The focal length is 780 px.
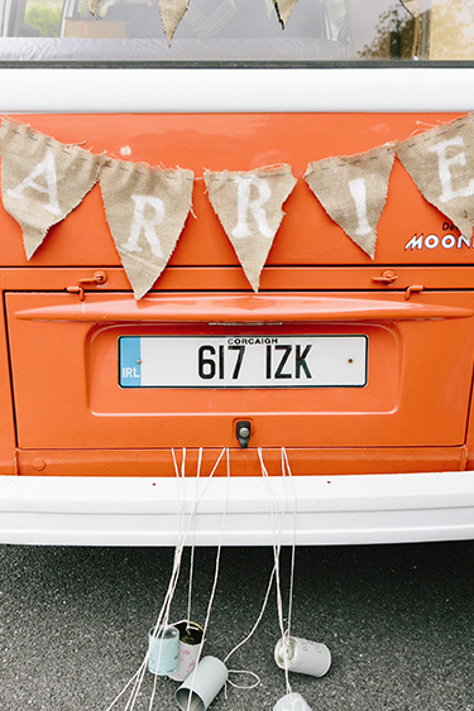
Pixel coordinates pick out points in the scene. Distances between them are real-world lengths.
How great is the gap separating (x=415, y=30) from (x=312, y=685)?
6.63ft

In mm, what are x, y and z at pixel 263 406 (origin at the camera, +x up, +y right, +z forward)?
(-154, 80, 2374)

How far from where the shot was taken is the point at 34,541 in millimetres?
2273

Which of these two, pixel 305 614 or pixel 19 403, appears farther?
pixel 305 614

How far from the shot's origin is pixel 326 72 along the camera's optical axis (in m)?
2.18

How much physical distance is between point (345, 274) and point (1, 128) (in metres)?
1.04

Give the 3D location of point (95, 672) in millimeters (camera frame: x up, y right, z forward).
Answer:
(-1041, -465, 2521)

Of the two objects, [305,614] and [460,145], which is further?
[305,614]

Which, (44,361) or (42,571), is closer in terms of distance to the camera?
(44,361)

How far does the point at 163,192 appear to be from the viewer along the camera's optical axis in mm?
2200

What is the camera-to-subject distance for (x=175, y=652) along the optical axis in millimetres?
2412

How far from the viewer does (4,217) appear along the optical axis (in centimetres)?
220

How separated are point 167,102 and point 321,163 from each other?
45 centimetres

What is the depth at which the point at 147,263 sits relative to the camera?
222 centimetres

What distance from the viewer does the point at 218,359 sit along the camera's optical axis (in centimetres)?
233

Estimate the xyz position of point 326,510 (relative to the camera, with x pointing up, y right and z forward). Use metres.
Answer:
(-0.46, 0.26, 2.30)

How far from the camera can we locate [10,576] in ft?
10.1

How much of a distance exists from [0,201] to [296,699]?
1678 mm

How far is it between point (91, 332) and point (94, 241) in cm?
26

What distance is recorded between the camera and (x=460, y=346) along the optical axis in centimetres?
236

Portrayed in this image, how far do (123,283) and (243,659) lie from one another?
1331mm
